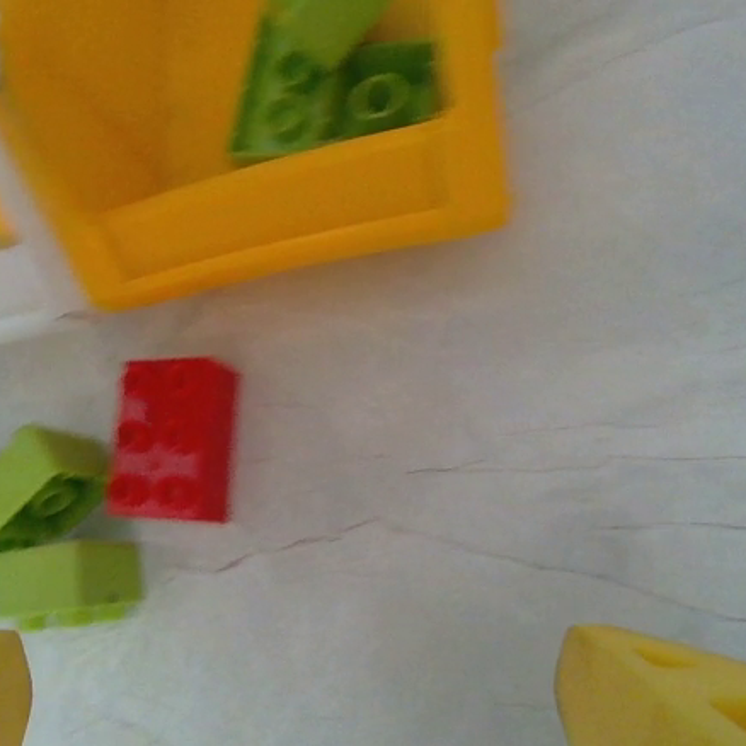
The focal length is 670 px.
In the photo, is the orange bin at <305, 215> further right or further left than the red lego at <176, 440>? -> Right.
Does the red lego at <176, 440> have a width smaller than 0.05 m? Answer yes or no. -> Yes.
Judging by the image, which way, down or up, should the red lego at <176, 440> go to reach the orange bin at <305, 215>? -> Up.
